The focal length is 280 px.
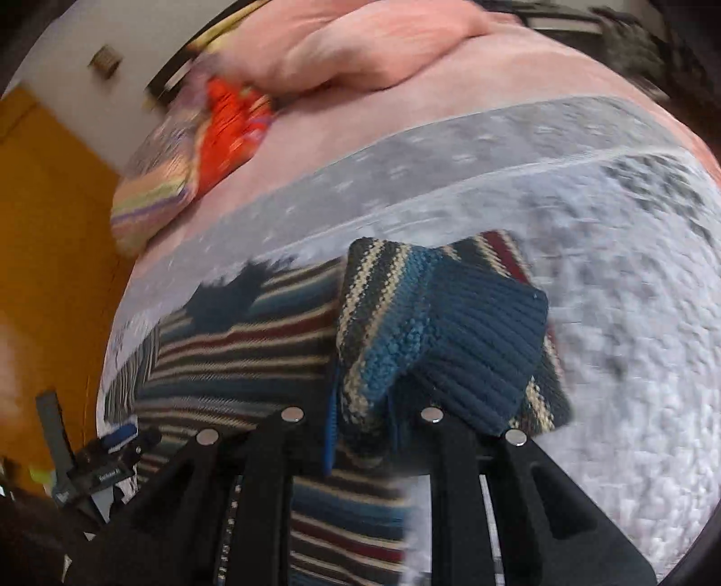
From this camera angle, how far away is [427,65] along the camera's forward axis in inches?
17.53

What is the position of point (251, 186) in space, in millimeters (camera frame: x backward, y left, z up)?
(-519, 233, 231)

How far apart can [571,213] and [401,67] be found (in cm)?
45.0

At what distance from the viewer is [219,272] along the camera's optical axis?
42.7 cm

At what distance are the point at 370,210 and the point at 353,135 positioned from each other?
203 mm

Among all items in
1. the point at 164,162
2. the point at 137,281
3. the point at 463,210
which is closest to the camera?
the point at 463,210

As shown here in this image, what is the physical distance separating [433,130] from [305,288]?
0.932 ft

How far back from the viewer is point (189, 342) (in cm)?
37.5

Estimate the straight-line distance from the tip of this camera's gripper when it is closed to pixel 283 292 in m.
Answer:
0.215

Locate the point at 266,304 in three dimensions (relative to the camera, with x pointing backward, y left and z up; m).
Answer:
(-0.323, 0.116, -0.010)

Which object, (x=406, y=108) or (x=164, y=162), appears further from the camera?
(x=164, y=162)

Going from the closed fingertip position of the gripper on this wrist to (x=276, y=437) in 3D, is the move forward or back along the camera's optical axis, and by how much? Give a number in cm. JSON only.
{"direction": "back", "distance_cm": 6.0}

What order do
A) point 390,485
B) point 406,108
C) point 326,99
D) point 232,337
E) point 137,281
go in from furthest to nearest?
point 137,281 > point 326,99 > point 406,108 > point 232,337 > point 390,485

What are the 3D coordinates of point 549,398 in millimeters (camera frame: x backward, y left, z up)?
(-161, -141, -76)

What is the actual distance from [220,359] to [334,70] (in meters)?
0.621

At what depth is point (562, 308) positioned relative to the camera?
184mm

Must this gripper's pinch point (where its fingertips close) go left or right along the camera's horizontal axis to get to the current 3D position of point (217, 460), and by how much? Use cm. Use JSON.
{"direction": "left", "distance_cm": 4.0}

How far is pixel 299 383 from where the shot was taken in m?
0.258

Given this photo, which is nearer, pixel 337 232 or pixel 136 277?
pixel 337 232

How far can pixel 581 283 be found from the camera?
0.597 feet

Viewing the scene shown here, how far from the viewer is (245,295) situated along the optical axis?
34.8cm

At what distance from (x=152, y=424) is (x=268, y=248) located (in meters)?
0.379

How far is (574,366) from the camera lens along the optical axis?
16.2 cm

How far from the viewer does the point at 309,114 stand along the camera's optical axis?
0.573 m

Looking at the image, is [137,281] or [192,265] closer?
[192,265]

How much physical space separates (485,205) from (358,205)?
15.9 cm

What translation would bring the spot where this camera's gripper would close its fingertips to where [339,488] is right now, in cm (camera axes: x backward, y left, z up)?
(-6.7, 2.0, -12.9)
